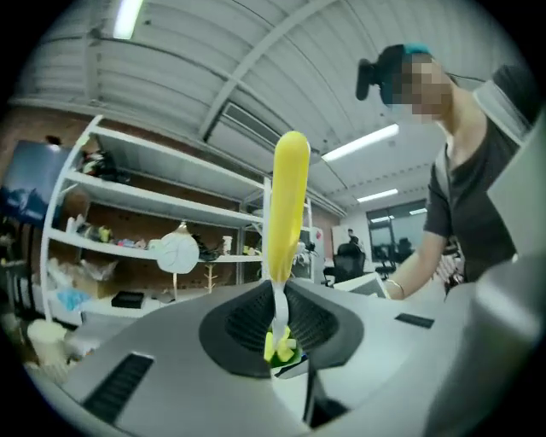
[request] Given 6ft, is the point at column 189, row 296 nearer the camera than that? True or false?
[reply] true
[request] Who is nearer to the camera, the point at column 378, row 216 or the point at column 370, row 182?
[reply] point at column 370, row 182
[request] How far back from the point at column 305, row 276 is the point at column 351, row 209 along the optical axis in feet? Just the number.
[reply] 9.1
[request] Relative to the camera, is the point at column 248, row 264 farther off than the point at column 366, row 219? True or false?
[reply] false
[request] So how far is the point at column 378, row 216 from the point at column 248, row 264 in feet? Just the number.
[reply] 15.4
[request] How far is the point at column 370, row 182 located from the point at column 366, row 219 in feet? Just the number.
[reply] 5.2
